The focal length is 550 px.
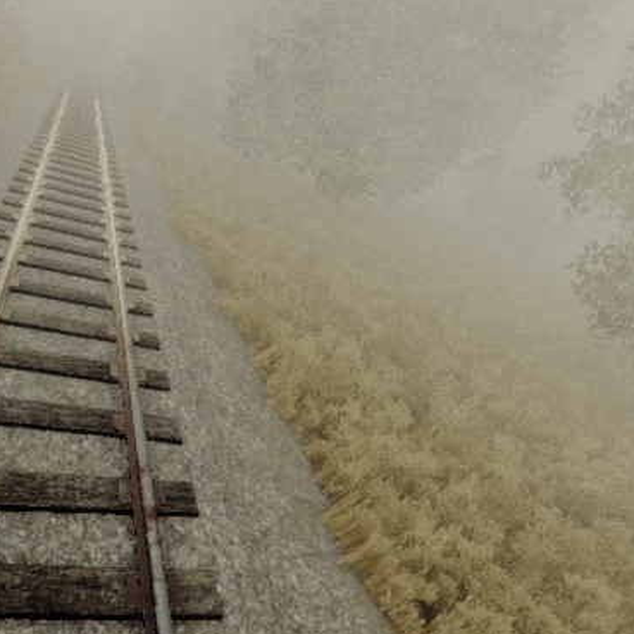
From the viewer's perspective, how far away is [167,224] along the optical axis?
43.5ft

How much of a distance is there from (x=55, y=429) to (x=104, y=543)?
1387mm

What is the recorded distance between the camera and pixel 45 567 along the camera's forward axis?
3.32m

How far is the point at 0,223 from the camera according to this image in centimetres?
898

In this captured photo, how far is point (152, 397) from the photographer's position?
584 cm

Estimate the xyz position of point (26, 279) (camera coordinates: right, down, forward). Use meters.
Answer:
(-4.02, -0.51, 7.23)

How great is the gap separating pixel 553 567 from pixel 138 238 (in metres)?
8.93

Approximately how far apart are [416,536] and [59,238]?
24.7 ft

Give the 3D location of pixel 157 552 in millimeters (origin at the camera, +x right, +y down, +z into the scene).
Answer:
(-1127, 1664, 3611)

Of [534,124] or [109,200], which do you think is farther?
[534,124]

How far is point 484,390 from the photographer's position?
11.1 m

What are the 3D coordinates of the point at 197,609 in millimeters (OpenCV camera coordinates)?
(-824, 2016, 3514)

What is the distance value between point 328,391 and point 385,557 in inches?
134

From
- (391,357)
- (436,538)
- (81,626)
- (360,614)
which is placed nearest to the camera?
(81,626)

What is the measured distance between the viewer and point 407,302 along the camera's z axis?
14.2m

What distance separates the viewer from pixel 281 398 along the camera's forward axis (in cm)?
713

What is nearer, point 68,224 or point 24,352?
point 24,352

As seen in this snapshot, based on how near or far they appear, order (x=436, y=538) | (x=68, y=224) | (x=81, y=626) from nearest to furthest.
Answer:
1. (x=81, y=626)
2. (x=436, y=538)
3. (x=68, y=224)

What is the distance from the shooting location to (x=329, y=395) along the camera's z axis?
7.86m

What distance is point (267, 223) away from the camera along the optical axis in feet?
59.1

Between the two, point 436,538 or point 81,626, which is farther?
point 436,538
